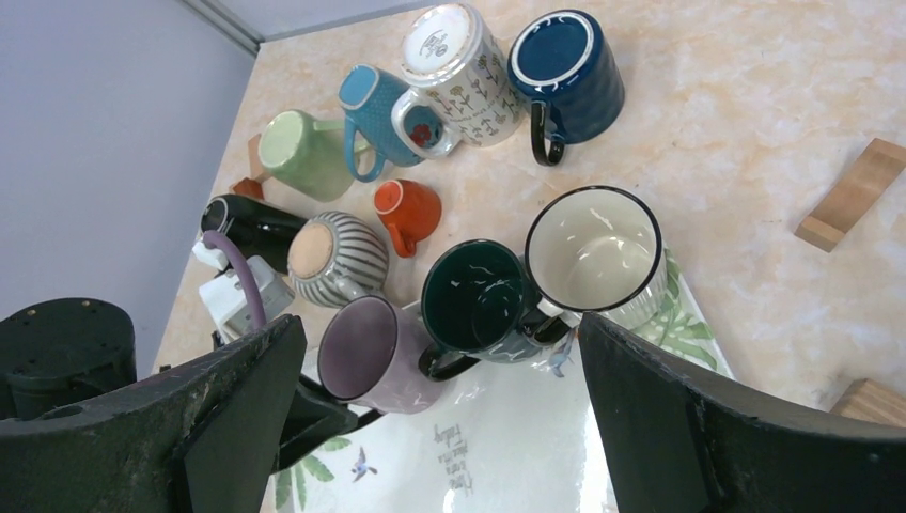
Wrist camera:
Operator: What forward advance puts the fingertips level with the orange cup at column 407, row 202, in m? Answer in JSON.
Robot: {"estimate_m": 0.262}
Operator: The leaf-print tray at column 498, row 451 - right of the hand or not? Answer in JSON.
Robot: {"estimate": true}
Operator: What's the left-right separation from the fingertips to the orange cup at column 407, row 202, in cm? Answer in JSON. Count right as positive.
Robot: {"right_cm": -4.1}
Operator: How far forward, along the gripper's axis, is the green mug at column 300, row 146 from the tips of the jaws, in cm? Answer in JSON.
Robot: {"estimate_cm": 34.2}
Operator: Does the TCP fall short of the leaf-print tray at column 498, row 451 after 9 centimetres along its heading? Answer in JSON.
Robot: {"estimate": false}
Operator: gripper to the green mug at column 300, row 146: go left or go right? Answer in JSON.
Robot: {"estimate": "left"}
